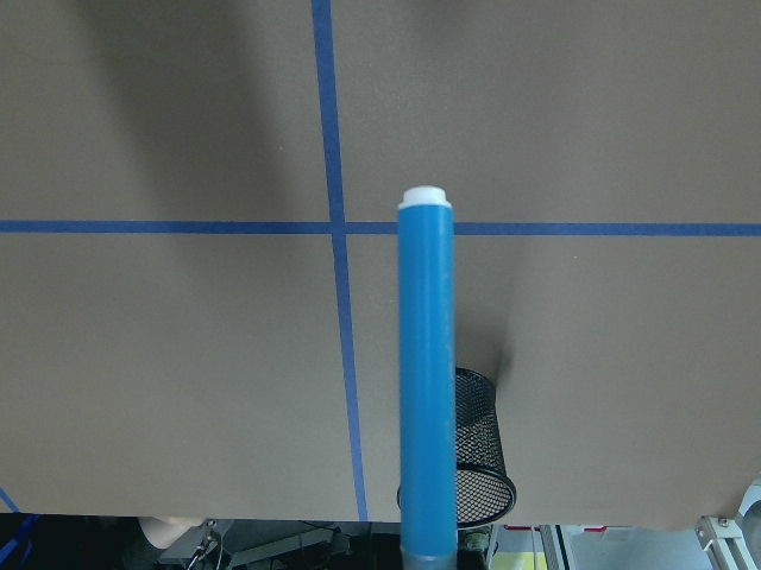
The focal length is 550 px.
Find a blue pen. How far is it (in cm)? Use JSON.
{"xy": [426, 226], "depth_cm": 12.5}
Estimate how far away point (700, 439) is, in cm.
51.4
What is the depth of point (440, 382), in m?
0.13
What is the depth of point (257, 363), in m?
0.47
